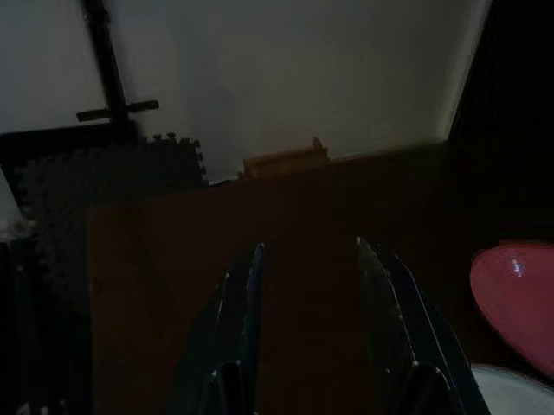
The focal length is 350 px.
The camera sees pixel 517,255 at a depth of 45.0 centimetres.
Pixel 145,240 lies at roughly 45.8 centimetres from the camera.
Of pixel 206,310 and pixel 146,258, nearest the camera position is pixel 206,310.
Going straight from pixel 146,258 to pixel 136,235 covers 4.9 centimetres.
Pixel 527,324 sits 36.4 centimetres from the camera.
